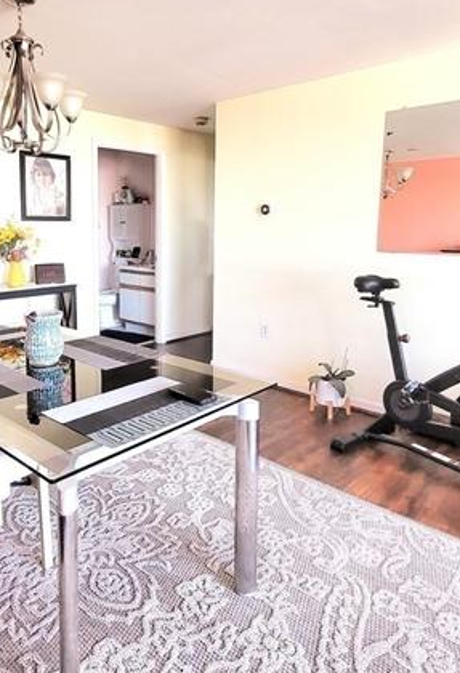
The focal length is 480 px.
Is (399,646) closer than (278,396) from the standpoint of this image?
Yes

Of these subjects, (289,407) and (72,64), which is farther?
(289,407)

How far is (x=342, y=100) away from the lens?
10.7 feet

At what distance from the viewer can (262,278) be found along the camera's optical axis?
13.1ft

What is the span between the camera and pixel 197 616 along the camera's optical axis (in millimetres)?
1795

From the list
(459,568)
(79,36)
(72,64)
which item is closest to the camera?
(459,568)

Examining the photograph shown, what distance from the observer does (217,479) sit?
2673 millimetres

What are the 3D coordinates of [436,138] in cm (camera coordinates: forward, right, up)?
(287, 130, 126)

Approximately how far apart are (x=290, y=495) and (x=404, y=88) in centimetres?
257

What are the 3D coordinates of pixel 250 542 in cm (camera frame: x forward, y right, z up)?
(184, 7, -70)

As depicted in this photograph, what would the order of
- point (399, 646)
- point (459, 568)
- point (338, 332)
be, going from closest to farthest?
point (399, 646), point (459, 568), point (338, 332)

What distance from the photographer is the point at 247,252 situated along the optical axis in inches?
159

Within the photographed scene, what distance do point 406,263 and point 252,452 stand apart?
2.03 meters

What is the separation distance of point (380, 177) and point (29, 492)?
283cm

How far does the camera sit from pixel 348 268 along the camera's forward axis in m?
3.48

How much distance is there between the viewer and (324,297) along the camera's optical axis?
144 inches

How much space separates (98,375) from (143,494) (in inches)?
30.9

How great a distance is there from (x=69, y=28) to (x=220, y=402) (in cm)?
221

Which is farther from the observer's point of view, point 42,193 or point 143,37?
point 42,193

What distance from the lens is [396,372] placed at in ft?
9.82

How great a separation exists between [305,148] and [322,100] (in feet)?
1.20

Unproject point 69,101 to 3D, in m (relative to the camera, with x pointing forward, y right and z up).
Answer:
(2.20, -0.78, 1.15)

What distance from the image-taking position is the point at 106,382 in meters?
1.94
